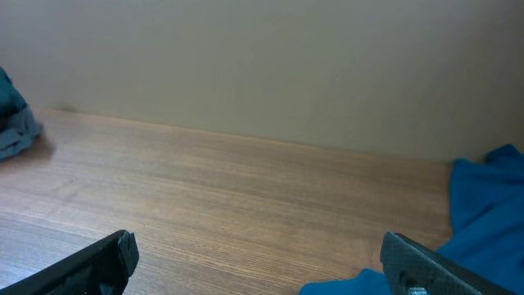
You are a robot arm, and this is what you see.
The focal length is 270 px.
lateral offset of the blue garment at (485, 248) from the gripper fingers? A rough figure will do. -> Right: 0.28 m.
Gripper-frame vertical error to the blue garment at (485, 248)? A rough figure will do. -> Down: 0.18 m.
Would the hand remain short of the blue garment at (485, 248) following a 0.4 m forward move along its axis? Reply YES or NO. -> NO.
